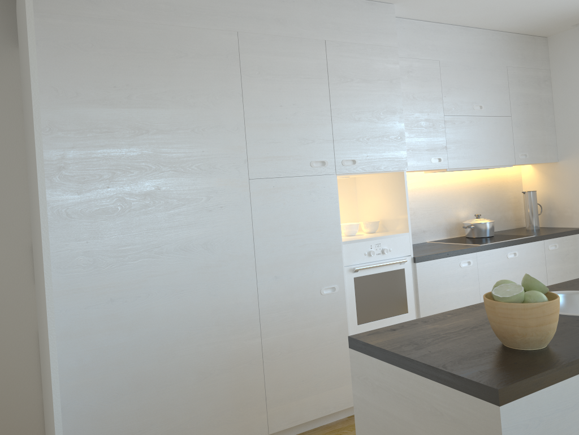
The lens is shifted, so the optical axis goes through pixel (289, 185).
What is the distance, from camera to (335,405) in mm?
3057

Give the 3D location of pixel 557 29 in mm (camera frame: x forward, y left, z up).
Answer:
(4394, -2351, 1369)

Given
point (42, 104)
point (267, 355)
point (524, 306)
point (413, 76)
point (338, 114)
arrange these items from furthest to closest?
point (413, 76)
point (338, 114)
point (267, 355)
point (42, 104)
point (524, 306)

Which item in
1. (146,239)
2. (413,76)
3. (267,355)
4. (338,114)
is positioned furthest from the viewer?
(413,76)

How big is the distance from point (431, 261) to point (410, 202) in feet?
2.67

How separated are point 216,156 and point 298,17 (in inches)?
40.6

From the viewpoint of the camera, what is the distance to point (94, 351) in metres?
2.42

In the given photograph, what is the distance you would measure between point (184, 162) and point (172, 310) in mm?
781

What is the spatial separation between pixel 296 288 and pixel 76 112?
5.07ft

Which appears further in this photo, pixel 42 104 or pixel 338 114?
pixel 338 114

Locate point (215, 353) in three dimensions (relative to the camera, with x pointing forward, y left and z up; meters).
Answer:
(2.71, 0.40, -0.91)

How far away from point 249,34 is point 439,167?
183 cm

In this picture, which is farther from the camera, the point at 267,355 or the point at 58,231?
the point at 267,355

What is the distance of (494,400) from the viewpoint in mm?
1179

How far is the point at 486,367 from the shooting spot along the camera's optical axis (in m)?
1.31

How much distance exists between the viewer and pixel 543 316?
4.51 ft

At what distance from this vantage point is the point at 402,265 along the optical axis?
11.2ft

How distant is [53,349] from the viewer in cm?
147

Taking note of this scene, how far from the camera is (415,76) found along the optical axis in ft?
12.5

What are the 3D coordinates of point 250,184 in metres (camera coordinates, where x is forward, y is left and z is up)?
(2.86, 0.22, 0.01)

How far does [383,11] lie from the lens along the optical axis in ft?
11.2

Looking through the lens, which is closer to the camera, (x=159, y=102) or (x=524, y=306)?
(x=524, y=306)

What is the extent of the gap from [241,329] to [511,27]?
3.35 meters
